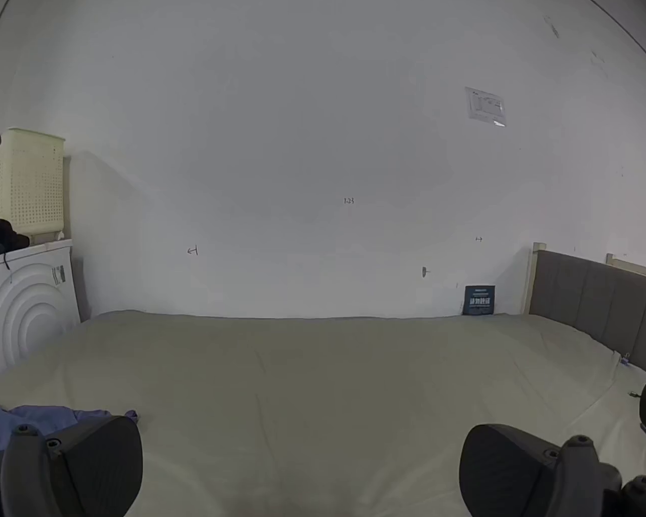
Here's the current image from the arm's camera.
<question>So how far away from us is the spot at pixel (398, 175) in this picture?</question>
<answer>1.126 m</answer>
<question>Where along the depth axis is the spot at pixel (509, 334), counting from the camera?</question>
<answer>0.897 m</answer>
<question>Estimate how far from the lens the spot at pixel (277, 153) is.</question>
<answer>1.085 m</answer>
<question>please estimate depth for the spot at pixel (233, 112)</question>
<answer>1.049 m</answer>
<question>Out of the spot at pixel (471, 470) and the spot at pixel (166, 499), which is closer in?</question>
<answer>the spot at pixel (471, 470)</answer>
